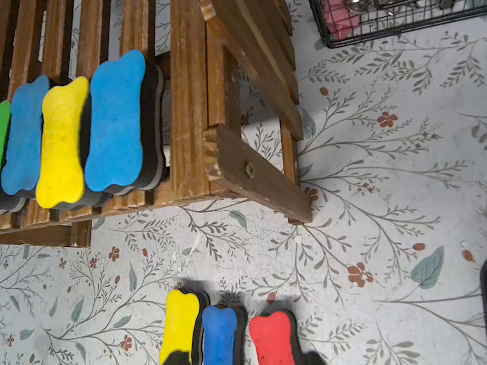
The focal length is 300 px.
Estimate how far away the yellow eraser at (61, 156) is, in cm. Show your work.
Actual size ~ 6.7 cm
Opposite edges: (60, 202), (64, 86)
Apparent size = sqrt((64 - 60)**2 + (202 - 86)**2) = 116 px
Depth = focal length * actual size / apparent size = 300 * 6.7 / 116 = 17.3 cm
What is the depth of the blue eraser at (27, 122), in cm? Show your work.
Actual size ~ 6.9 cm
Opposite edges: (18, 193), (33, 82)
Apparent size = sqrt((33 - 18)**2 + (193 - 82)**2) = 112 px
Depth = focal length * actual size / apparent size = 300 * 6.9 / 112 = 18.5 cm
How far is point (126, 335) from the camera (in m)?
0.34
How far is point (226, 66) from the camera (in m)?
0.16
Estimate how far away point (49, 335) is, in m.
0.39
